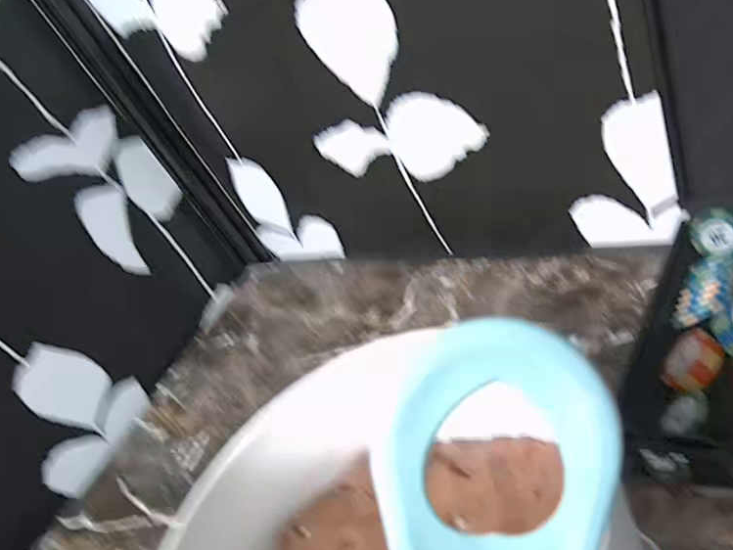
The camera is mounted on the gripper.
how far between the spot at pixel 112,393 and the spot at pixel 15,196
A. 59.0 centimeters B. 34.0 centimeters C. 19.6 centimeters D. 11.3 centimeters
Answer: C.
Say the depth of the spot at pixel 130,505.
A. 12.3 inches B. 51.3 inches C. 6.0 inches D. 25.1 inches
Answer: D.
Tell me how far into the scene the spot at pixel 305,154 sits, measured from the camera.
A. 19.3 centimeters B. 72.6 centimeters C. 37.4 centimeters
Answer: B.
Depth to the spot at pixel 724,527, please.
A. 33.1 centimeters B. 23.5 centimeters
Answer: A.
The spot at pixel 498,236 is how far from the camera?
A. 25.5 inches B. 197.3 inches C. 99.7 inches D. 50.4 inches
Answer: A.
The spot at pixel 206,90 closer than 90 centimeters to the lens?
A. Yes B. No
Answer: A.
